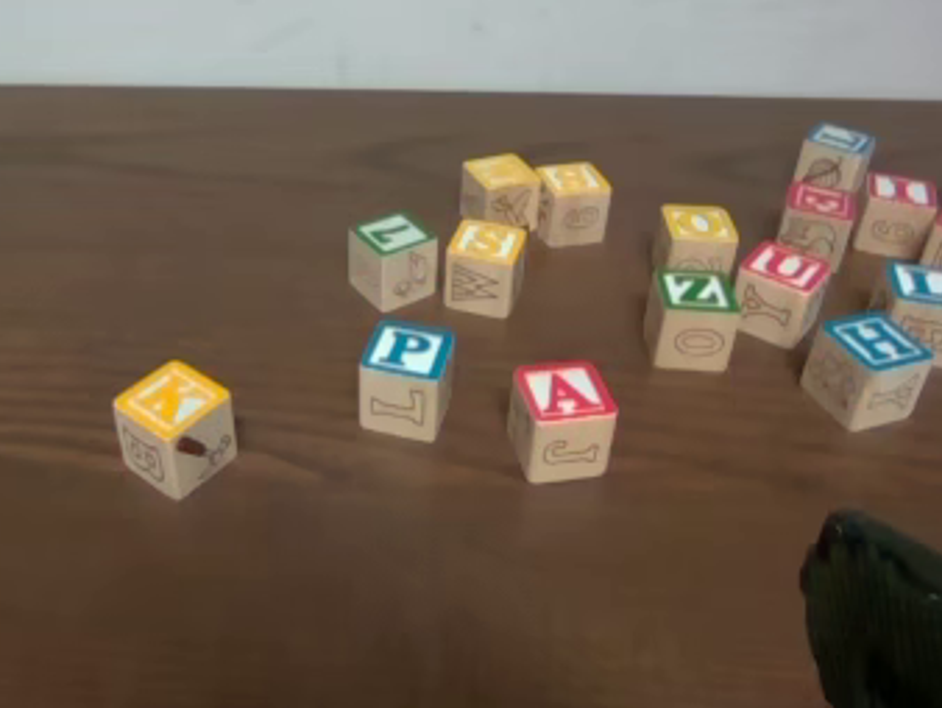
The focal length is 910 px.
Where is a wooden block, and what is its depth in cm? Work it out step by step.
Pixel: (868, 369)
Edge pixels: (821, 334), (914, 410)
Size in the image = √((914 - 821)² + (410 - 334)²) = 120 px
True size ≈ 4.5 cm
Depth = focal length · true size / size in the image = 910 · 4.5 / 120 = 34.1 cm
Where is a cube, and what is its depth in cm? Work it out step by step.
Pixel: (408, 355)
Edge pixels: (396, 436), (414, 323)
Size in the image = √((414 - 396)² + (436 - 323)²) = 114 px
True size ≈ 4.3 cm
Depth = focal length · true size / size in the image = 910 · 4.3 / 114 = 34.3 cm
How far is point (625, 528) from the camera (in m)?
0.304
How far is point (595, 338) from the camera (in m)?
0.390
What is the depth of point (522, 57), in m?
0.606
